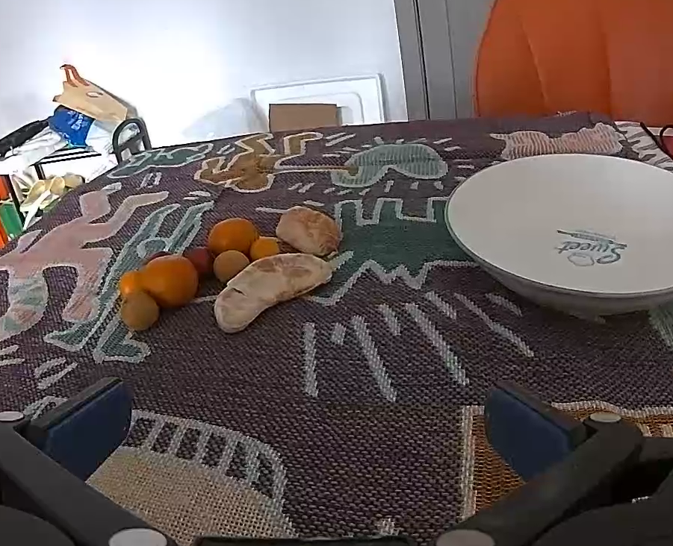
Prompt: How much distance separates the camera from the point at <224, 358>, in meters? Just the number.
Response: 0.334

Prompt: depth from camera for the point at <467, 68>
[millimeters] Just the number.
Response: 1725

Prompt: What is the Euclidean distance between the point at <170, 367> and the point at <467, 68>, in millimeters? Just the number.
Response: 1661

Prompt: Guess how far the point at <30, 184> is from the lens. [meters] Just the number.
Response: 2.085

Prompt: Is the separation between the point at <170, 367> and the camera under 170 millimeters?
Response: No

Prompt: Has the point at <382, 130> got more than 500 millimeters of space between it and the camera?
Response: Yes

